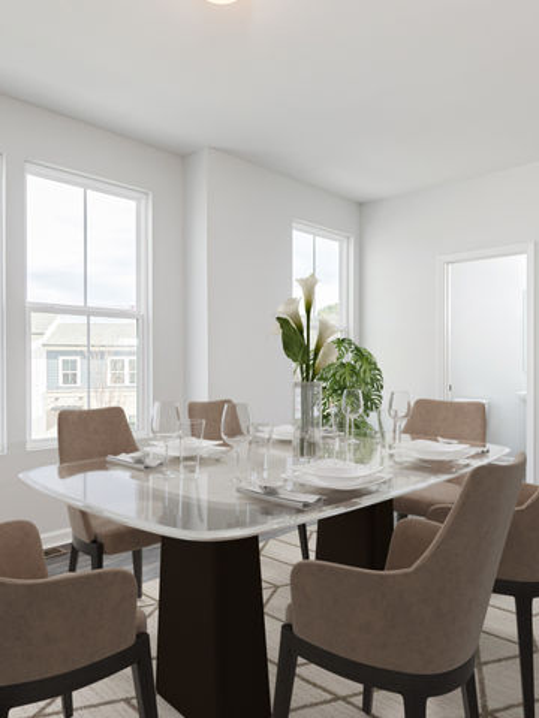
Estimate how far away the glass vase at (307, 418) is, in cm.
216.8
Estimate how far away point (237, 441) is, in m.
2.02
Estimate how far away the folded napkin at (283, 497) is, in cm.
159.9
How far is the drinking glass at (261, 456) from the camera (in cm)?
188.8
